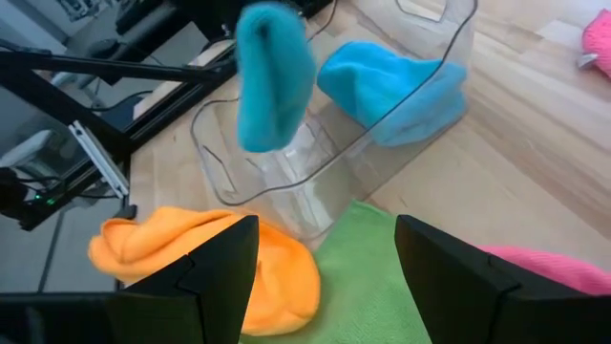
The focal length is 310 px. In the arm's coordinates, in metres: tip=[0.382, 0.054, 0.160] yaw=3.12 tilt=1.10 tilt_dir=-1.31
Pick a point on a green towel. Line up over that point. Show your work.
Green towel: pixel (368, 314)
Going straight down, the gripper lands at: (427, 323)
Gap right in the image ≈ -0.027 m
Gap up in the image ≈ -0.002 m
Image right, in the arm's axes = (cos(yaw), sin(yaw)) = (cos(3.12), sin(3.12)) = (-1.000, 0.022)
Image up, in the arm's axes = (-sin(yaw), cos(yaw)) = (-0.022, -1.000)
Move = gap right × image right + gap up × image up = -0.027 × (-1.000, 0.022) + (-0.002) × (-0.022, -1.000) = (0.027, 0.001) m
Goal = tip + move = (0.382, 0.054) + (0.027, 0.001) = (0.409, 0.055) m
Length of the move = √(0.027² + 0.001²) = 0.027 m
Lined up already (within 0.02 m)? 0.027 ≥ 0.02, so no
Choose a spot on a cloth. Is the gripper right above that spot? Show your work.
Cloth: pixel (368, 77)
Going straight down, the gripper lands at: (427, 323)
Gap right in the image ≈ 0.006 m (measured parallel to the ground, though from here the point appears left of the landing spot)
Gap up in the image ≈ 0.217 m
Image right, in the arm's axes = (cos(yaw), sin(yaw)) = (cos(3.12), sin(3.12)) = (-1.000, 0.022)
Image up, in the arm's axes = (-sin(yaw), cos(yaw)) = (-0.022, -1.000)
Move = gap right × image right + gap up × image up = 0.006 × (-1.000, 0.022) + 0.217 × (-0.022, -1.000) = (-0.011, -0.217) m
Goal = tip + move = (0.382, 0.054) + (-0.011, -0.217) = (0.371, -0.163) m
Length of the move = √((-0.011)² + (-0.217)²) = 0.217 m
Lined up (within 0.02 m)? 0.217 ≥ 0.02, so no
